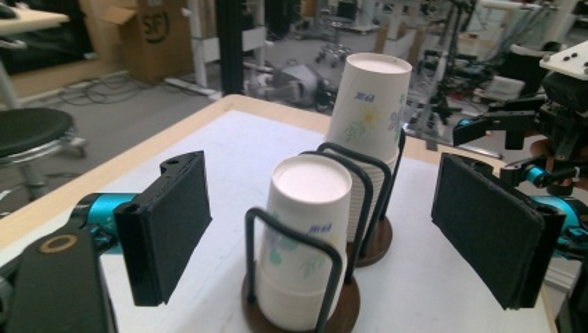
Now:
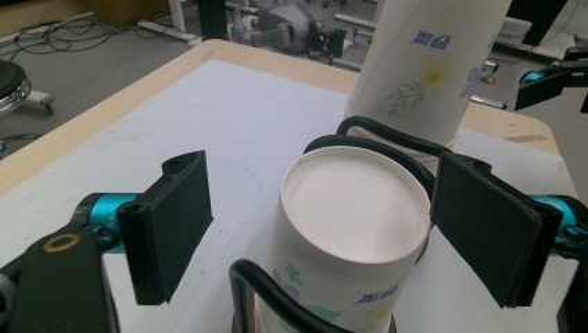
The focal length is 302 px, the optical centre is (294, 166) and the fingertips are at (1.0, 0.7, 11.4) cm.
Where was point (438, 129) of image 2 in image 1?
[377, 150]
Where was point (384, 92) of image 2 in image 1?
[343, 127]
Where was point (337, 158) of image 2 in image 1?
[307, 162]
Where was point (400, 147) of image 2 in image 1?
[354, 160]
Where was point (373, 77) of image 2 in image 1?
[337, 118]
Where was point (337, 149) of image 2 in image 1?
[307, 156]
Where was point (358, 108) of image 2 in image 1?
[330, 138]
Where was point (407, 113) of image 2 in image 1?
[356, 139]
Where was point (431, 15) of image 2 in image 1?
[363, 83]
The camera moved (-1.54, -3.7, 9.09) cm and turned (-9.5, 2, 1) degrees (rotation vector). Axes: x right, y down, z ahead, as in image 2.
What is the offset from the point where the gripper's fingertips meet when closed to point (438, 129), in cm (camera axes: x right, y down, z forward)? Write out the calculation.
Match in image 1: (377, 150)
Lens distortion: small
Corrected for the turn = (377, 150) rotated by (9.5, -2, -1) degrees = (367, 98)
Disparity in x = 367 - 438 = -71 px
Pixels from centre = 367 - 294 = 73 px
Depth = (focal length * move right - pixels from centre * move ahead) / disparity = (302 * (-1.54) - 73 * 9.09) / (-71) = (-465.08 - 663.57) / (-71) = -1128.65 / (-71) = 15.9 cm
Right of the camera = (x - centre x) * depth / focal length = (438 - 294) * 15.9 / 302 = 7.6 cm
Down from the camera = (y - centre y) * depth / focal length = (129 - 166) * 15.9 / 302 = -1.9 cm
Offset = (right, down, depth) - fingertips = (7.6, -1.9, 15.9) - (1.0, 0.7, 11.4) = (6.6, -2.6, 4.5) cm
If I closed now, would that point be between the fingertips? no
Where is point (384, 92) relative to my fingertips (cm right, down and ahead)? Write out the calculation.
Match in image 1: (343, 127)
Lens distortion: small
Corrected for the turn = (343, 127) rotated by (9.5, -2, -1) degrees = (333, 74)
Disparity in x = 333 - 384 = -51 px
Pixels from centre = 333 - 294 = 39 px
Depth = (focal length * move right - pixels from centre * move ahead) / disparity = (302 * (-1.54) - 39 * 9.09) / (-51) = (-465.08 - 354.51) / (-51) = -819.59 / (-51) = 16.1 cm
Right of the camera = (x - centre x) * depth / focal length = (384 - 294) * 16.1 / 302 = 4.8 cm
Down from the camera = (y - centre y) * depth / focal length = (92 - 166) * 16.1 / 302 = -3.9 cm
Offset = (right, down, depth) - fingertips = (4.8, -3.9, 16.1) - (1.0, 0.7, 11.4) = (3.8, -4.6, 4.7) cm
If I closed now, would that point be between the fingertips? no
